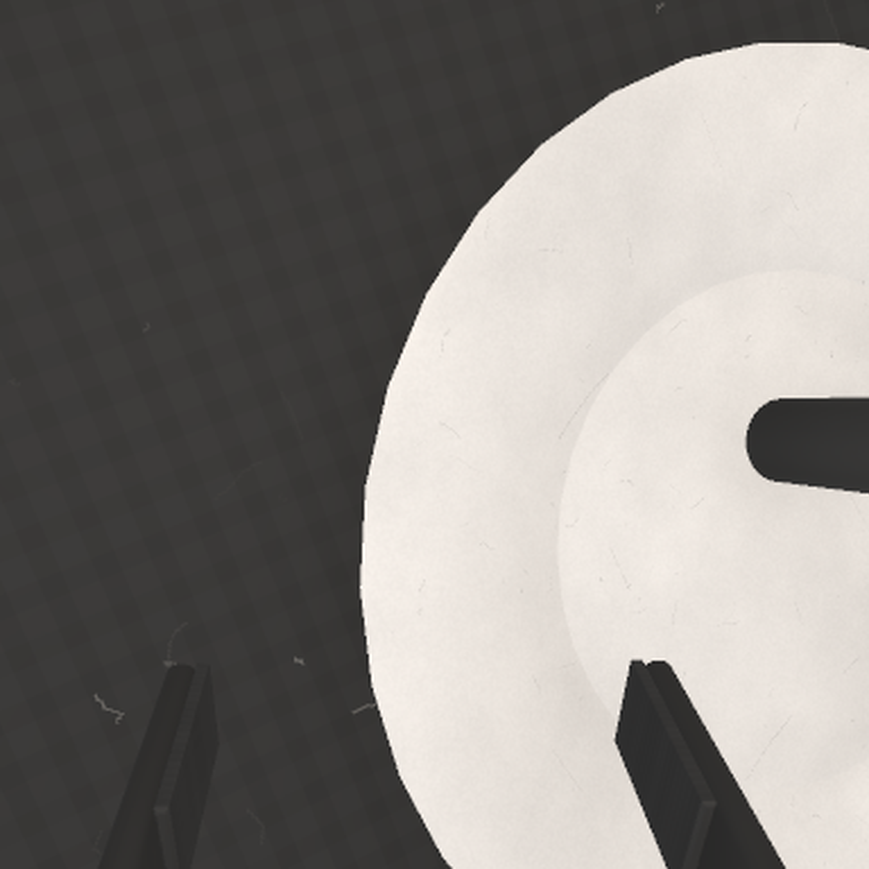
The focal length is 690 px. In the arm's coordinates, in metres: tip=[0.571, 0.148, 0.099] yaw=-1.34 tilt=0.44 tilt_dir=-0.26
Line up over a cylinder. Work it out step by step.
Cylinder: at (858, 444)
Going straight down, the gripper lands at: (397, 672)
Offset right in the image ≈ 0.090 m
Offset up in the image ≈ 0.046 m
Image right, in the arm's axes = (cos(yaw), sin(yaw)) = (cos(-1.34), sin(-1.34)) = (0.229, -0.973)
Image up, in the arm's axes = (-sin(yaw), cos(yaw)) = (0.973, 0.229)
Move = offset right × image right + offset up × image up = 0.090 × (0.229, -0.973) + 0.046 × (0.973, 0.229) = (0.065, -0.077) m
Target = tip + move = (0.571, 0.148) + (0.065, -0.077) = (0.636, 0.071) m
Distance to move = √(0.065² + (-0.077)²) = 0.101 m
Lined up before moving (within 0.02 m)? 0.101 ≥ 0.02, so no
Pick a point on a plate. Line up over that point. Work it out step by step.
Plate: at (641, 483)
Going straight down, the gripper lands at: (397, 672)
Offset right in the image ≈ 0.062 m
Offset up in the image ≈ 0.035 m
Image right, in the arm's axes = (cos(yaw), sin(yaw)) = (cos(-1.34), sin(-1.34)) = (0.229, -0.973)
Image up, in the arm's axes = (-sin(yaw), cos(yaw)) = (0.973, 0.229)
Move = offset right × image right + offset up × image up = 0.062 × (0.229, -0.973) + 0.035 × (0.973, 0.229) = (0.048, -0.052) m
Target = tip + move = (0.571, 0.148) + (0.048, -0.052) = (0.619, 0.096) m
Distance to move = √(0.048² + (-0.052)²) = 0.071 m
Lined up before moving (within 0.02 m)? 0.071 ≥ 0.02, so no
